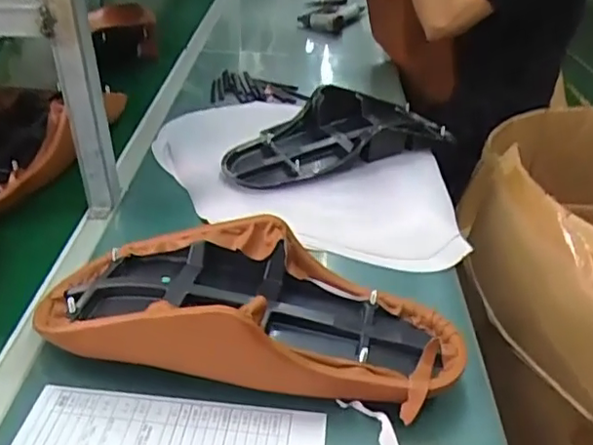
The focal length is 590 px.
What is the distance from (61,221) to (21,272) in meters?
0.100

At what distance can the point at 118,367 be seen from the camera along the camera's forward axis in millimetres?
622

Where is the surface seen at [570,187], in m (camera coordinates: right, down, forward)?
(0.593, -0.075, 1.279)

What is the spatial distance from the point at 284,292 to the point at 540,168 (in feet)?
2.564

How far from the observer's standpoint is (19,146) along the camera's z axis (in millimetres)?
933

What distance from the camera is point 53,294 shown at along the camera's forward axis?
70.2 cm

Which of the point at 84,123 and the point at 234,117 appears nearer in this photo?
the point at 84,123

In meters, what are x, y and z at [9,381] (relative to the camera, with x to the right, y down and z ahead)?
(-0.298, 0.164, 0.612)

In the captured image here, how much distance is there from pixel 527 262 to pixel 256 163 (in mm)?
468

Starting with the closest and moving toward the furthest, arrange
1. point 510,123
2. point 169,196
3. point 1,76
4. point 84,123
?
point 84,123 → point 169,196 → point 510,123 → point 1,76

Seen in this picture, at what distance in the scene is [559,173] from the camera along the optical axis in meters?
1.253

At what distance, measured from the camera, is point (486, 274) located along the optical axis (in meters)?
1.002

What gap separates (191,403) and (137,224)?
378mm

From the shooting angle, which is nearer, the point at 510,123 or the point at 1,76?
the point at 510,123

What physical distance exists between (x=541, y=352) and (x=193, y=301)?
21.56 inches

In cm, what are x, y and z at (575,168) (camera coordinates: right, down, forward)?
(59.5, -11.5, 125.8)

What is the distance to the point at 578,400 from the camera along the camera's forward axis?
32.84 inches

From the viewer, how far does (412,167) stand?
3.423 feet

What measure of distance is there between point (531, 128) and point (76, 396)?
977 millimetres

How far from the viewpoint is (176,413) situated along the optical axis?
0.609 m

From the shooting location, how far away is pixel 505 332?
0.933m

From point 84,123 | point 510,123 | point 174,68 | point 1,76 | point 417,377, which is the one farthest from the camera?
point 1,76

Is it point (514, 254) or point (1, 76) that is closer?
point (514, 254)
